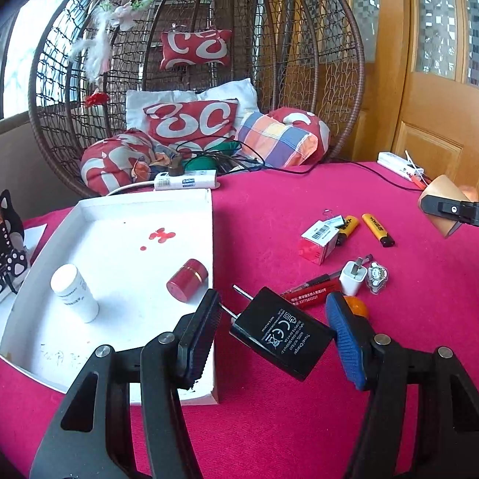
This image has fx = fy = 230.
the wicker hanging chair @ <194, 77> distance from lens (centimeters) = 80.9
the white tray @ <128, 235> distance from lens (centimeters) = 29.5
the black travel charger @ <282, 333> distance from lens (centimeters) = 9.9
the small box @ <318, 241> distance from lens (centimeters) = 27.4
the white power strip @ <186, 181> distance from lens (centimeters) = 40.2
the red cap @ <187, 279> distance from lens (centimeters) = 21.6
